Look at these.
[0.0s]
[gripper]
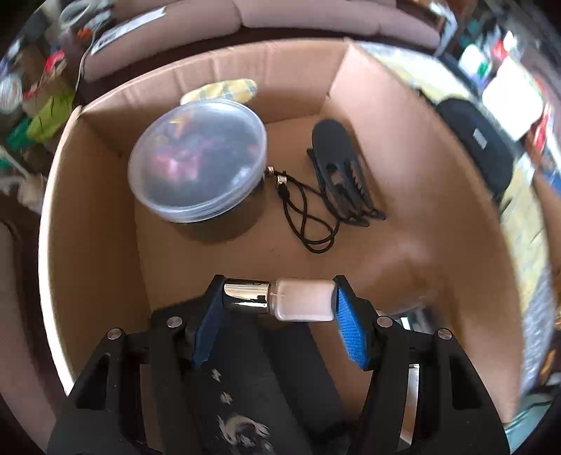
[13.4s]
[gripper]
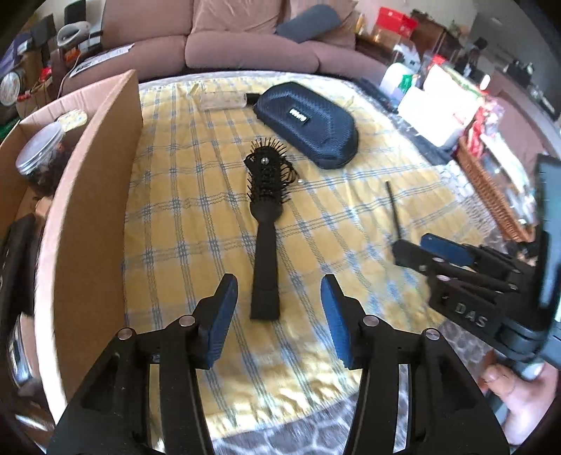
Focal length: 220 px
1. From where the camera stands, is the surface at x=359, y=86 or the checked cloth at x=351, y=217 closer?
the checked cloth at x=351, y=217
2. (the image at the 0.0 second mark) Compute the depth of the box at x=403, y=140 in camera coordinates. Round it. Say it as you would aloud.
five inches
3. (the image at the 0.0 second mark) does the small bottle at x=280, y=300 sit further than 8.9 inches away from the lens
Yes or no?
no
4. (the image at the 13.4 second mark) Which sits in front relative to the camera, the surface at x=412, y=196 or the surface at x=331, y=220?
the surface at x=331, y=220
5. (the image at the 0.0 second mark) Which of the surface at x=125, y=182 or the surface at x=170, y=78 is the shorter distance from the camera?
the surface at x=170, y=78
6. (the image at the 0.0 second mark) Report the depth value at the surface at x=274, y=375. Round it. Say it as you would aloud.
four inches
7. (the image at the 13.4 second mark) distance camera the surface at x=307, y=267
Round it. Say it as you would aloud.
seven inches
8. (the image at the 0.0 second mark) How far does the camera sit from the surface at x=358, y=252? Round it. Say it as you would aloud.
six inches
